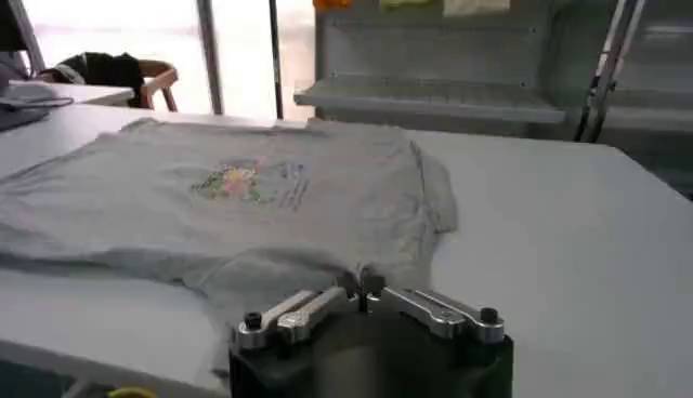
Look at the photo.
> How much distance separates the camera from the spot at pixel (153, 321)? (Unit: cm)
around 26.4 cm
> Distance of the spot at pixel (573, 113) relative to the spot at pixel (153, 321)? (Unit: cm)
around 122.9 cm
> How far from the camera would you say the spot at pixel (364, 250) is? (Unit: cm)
around 34.1 cm
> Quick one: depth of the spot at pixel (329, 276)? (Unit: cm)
around 30.7 cm
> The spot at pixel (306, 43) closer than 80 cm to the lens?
no
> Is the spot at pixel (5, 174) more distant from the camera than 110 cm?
no
